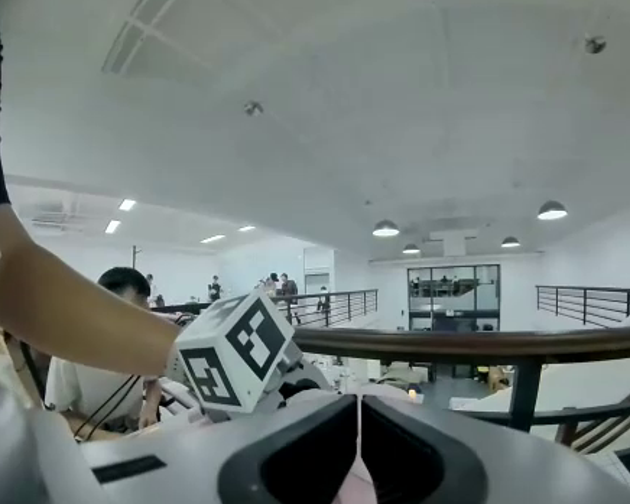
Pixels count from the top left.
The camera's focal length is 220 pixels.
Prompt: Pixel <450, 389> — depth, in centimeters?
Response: 543.7cm

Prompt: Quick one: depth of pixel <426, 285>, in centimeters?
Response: 685.8cm

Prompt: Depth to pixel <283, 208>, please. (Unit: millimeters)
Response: 4133mm

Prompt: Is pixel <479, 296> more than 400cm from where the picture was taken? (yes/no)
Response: yes

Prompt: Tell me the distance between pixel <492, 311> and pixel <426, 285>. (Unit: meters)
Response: 2.492m

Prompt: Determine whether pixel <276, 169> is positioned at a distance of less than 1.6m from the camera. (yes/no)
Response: no

